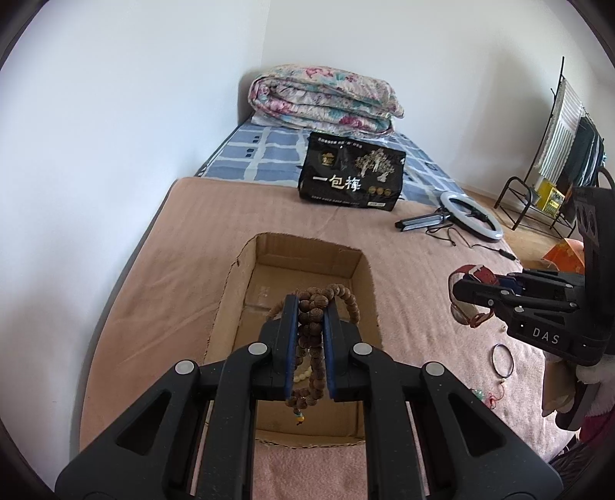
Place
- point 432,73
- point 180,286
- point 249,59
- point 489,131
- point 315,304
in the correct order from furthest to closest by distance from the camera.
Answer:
1. point 489,131
2. point 432,73
3. point 249,59
4. point 180,286
5. point 315,304

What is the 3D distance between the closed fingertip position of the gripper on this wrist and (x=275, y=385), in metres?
0.070

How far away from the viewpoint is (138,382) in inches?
7.47

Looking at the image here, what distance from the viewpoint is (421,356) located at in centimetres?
28.3

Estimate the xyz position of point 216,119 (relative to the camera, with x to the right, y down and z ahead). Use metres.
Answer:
(-0.314, -0.420, 0.689)

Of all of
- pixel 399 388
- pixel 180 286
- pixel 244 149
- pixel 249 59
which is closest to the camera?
pixel 399 388

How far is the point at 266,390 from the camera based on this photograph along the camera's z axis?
62mm

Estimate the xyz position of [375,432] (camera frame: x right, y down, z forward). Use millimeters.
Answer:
(16, 45, 42)

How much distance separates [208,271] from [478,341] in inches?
18.32

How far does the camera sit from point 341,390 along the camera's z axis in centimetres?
6.2

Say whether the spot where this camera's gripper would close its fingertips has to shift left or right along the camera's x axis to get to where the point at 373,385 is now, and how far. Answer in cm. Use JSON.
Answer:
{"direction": "right", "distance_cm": 1.9}

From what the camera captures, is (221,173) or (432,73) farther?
(432,73)

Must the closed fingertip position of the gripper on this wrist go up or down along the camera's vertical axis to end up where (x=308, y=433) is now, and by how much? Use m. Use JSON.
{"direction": "down", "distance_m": 0.169}

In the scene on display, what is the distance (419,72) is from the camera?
117.6 centimetres

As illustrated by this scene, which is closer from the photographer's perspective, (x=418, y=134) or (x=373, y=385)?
(x=373, y=385)

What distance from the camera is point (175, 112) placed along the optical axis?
40.8 cm

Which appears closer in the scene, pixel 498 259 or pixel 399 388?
pixel 399 388

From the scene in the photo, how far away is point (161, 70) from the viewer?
0.297 meters

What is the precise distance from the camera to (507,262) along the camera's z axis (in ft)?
1.627

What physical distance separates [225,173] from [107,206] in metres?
0.379

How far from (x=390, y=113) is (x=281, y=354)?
1186 mm

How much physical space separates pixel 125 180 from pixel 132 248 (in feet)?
0.393

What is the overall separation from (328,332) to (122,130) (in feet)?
1.320

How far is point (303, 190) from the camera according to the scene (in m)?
0.503

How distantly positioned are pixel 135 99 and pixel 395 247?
56.2 cm

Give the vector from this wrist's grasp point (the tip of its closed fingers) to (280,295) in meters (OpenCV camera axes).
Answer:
(-0.039, 0.039, 0.194)

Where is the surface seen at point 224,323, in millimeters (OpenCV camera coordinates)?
(-93, 90, 242)
